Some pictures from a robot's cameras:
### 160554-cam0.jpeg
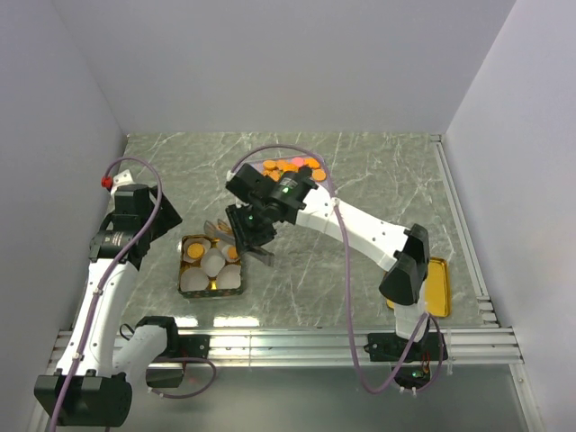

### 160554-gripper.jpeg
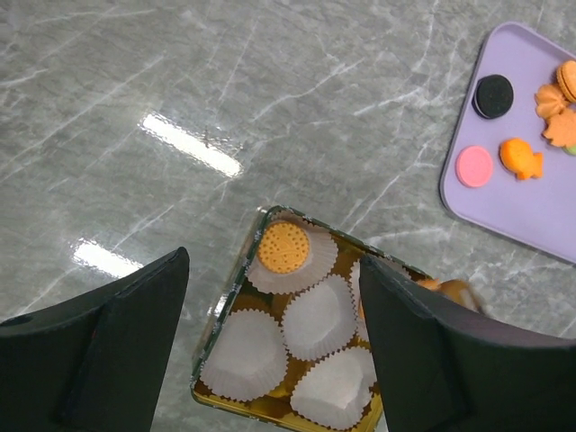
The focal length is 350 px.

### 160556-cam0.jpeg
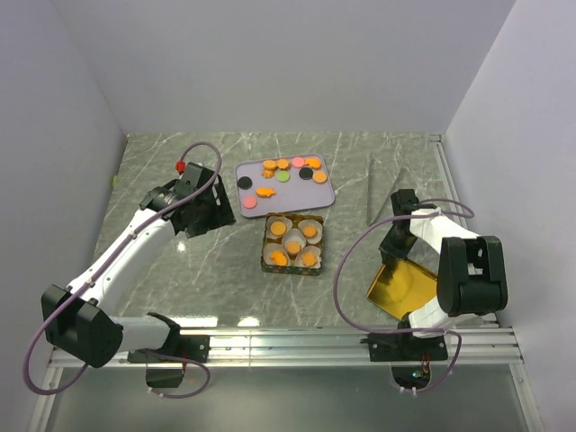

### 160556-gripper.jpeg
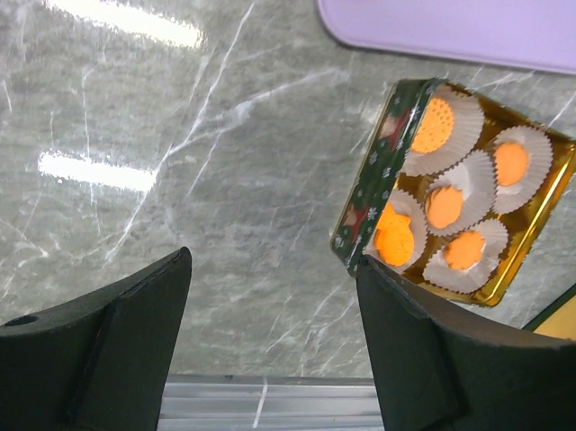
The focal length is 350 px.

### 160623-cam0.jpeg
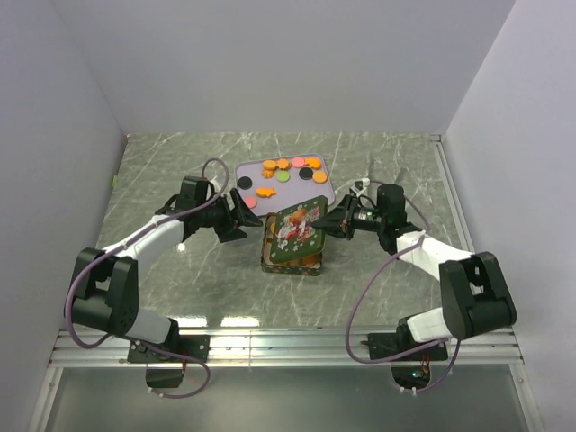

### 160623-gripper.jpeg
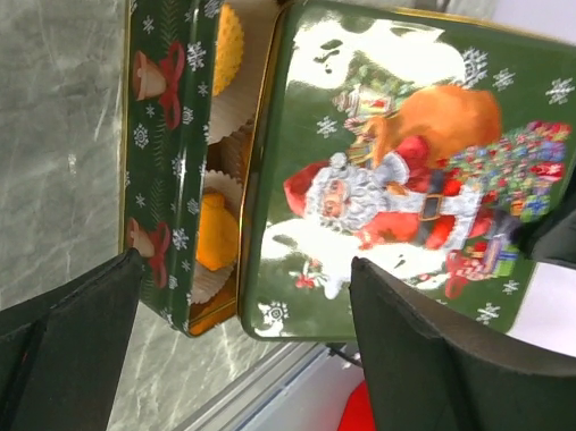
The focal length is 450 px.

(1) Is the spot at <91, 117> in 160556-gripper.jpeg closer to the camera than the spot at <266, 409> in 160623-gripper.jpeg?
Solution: yep
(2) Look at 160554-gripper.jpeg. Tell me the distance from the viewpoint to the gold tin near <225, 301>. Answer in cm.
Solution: 28.8
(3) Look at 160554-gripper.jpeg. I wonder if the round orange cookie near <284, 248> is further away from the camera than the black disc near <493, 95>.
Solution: nope
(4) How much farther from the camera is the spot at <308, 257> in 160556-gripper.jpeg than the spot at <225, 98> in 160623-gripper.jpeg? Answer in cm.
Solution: 10.3
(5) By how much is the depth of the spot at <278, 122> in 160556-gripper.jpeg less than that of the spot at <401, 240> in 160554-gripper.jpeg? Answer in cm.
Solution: 8.5
